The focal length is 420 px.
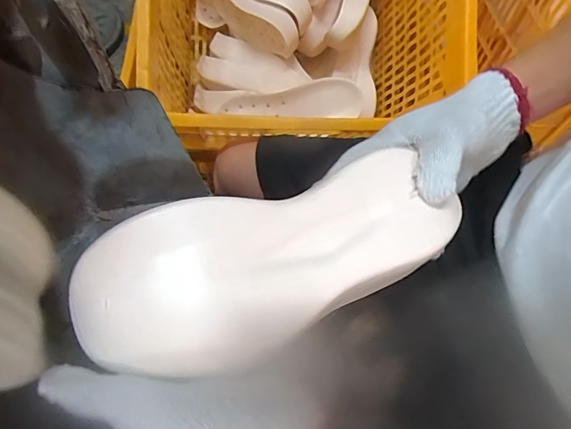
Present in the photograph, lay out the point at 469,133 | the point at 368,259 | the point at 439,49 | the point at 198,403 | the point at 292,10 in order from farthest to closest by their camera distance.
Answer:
the point at 292,10, the point at 439,49, the point at 469,133, the point at 368,259, the point at 198,403

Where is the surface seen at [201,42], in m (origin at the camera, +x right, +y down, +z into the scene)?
(-0.194, -0.396, 0.947)

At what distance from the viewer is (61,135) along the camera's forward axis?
50.3 cm

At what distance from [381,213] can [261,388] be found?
142 mm

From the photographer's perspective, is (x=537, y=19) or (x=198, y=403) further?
(x=537, y=19)

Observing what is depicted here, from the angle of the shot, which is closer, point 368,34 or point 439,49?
point 439,49

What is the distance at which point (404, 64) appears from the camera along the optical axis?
2.671 ft

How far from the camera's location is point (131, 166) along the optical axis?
21.87 inches

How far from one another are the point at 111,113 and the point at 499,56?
0.666 metres

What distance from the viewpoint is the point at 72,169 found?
56.3 centimetres

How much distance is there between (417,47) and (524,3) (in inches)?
6.75

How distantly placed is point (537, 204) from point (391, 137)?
0.405 feet

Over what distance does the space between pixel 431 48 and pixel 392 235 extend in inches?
20.47

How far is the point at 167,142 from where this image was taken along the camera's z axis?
0.515 meters

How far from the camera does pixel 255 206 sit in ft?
0.893

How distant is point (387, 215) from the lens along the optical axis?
29.8 centimetres

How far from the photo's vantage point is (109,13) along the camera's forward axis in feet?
4.535

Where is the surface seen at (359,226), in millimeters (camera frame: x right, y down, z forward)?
(51, 9, 291)

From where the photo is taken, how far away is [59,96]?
44.1 cm

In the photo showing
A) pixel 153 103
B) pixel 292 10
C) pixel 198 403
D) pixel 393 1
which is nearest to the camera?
pixel 198 403

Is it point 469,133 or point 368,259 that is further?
point 469,133

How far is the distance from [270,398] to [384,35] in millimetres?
867

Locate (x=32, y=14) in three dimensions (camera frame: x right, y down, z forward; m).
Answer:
(-0.237, -0.187, 0.377)
